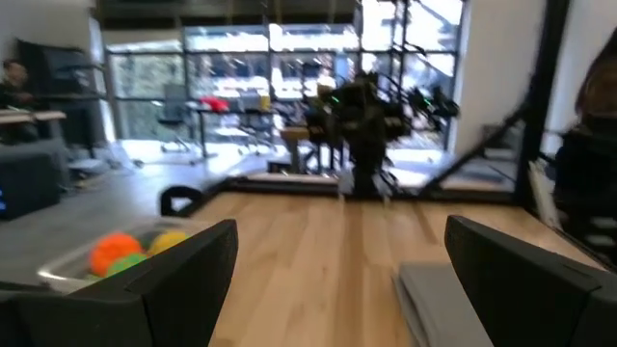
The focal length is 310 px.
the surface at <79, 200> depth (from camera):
3.21 m
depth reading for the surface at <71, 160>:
3.82 m
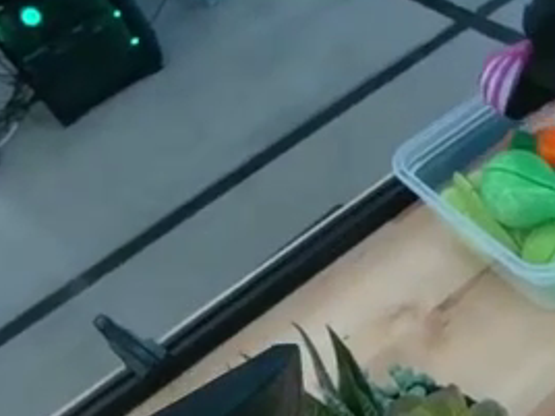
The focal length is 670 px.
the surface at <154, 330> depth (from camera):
1.84 m
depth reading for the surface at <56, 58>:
2.73 m
